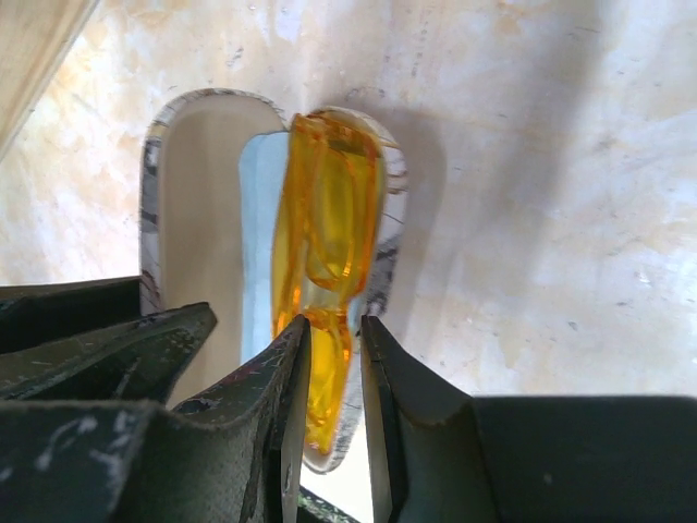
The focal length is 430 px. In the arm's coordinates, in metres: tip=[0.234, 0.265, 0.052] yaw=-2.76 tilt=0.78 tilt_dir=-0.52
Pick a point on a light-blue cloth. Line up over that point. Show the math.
Light-blue cloth: at (265, 153)
Where the gripper would land: (352, 313)
Offset right in the picture ~ -0.042 m
Offset up in the picture ~ 0.056 m
Picture right, in the arm's axes = (cos(yaw), sin(yaw)) = (cos(-2.76), sin(-2.76)) = (-0.928, -0.372)
Picture up, in the arm's axes = (-sin(yaw), cos(yaw)) = (0.372, -0.928)
Move = offset right * picture right + offset up * picture up = -0.042 * (-0.928, -0.372) + 0.056 * (0.372, -0.928) = (0.060, -0.036) m
Target = tip + move = (0.234, 0.265) + (0.060, -0.036) = (0.294, 0.229) m
Length of the move = sqrt(0.060**2 + (-0.036)**2) = 0.070 m
Lined up already (within 0.02 m)? 0.070 >= 0.02, so no
